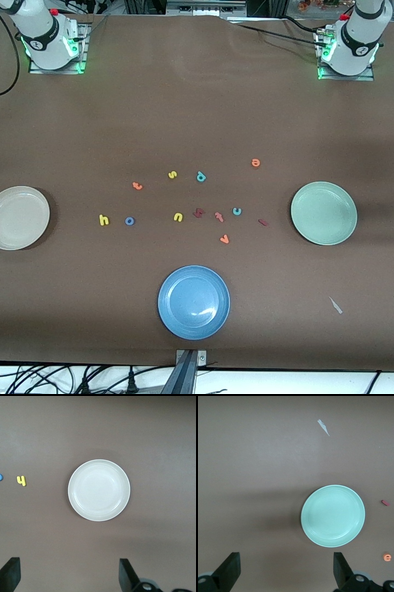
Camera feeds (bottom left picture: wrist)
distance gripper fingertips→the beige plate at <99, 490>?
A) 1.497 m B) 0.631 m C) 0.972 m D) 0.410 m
D

